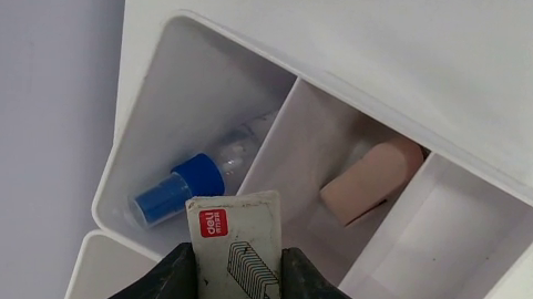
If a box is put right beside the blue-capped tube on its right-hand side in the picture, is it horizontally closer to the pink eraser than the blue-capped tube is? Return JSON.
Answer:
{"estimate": "yes"}
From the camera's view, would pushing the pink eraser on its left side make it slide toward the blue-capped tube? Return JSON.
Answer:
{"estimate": "no"}
